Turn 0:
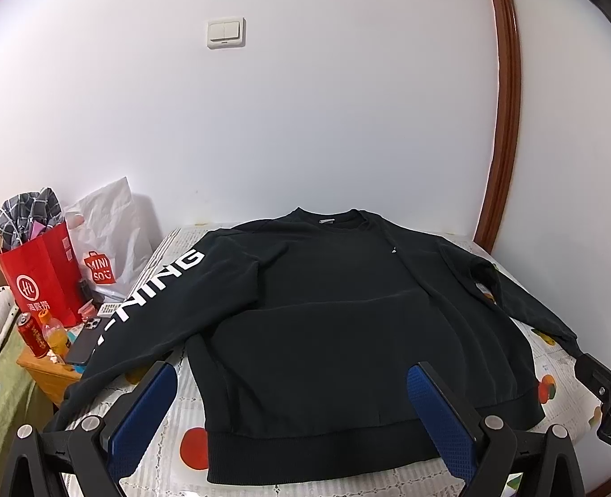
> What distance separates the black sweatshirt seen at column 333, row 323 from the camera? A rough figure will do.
388 mm
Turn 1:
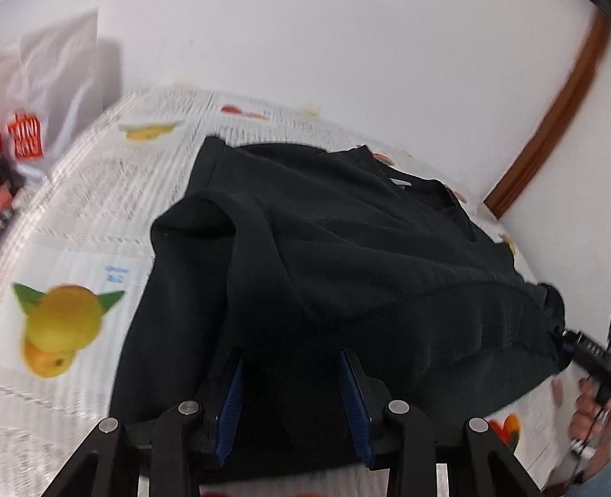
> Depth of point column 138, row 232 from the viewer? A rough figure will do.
178 mm
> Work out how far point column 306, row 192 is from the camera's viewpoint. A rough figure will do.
260 mm
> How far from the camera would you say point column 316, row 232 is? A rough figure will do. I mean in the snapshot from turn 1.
178 mm
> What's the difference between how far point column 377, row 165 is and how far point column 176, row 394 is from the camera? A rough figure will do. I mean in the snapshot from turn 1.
266 mm
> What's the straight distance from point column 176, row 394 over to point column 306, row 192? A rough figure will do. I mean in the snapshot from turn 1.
206 mm
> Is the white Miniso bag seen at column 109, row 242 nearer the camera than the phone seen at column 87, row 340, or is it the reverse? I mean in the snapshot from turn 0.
the phone
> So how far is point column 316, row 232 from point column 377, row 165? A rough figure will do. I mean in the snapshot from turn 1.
239 mm
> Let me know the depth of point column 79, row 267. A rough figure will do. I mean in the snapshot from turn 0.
579 mm
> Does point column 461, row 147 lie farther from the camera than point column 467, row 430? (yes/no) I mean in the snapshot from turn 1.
yes
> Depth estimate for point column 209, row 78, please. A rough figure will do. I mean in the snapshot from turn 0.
556 mm
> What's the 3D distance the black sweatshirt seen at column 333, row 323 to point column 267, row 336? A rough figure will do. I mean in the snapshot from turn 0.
98 mm
